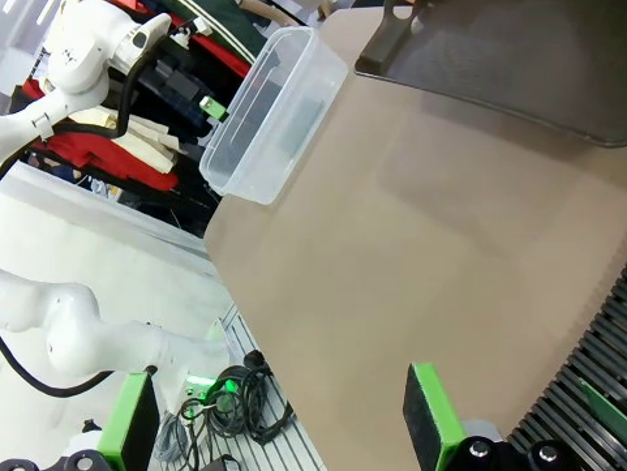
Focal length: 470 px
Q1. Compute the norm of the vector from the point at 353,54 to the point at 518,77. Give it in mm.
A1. Somewhere around 487 mm.

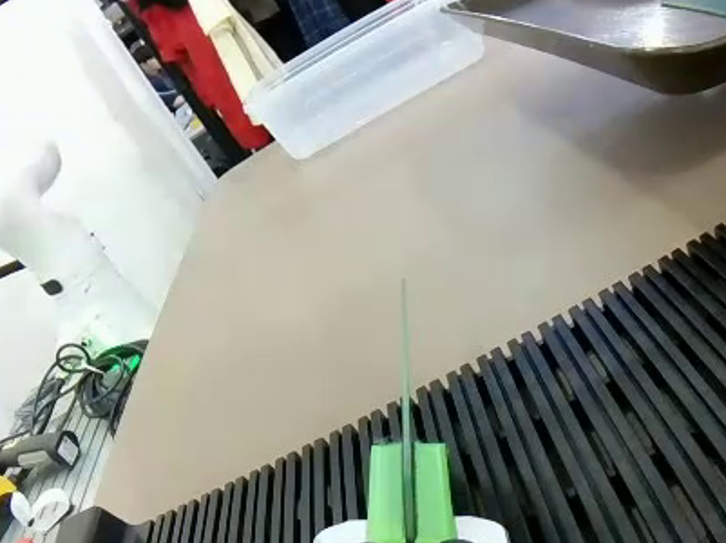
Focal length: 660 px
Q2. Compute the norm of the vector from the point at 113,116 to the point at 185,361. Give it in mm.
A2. Somewhere around 1622 mm.

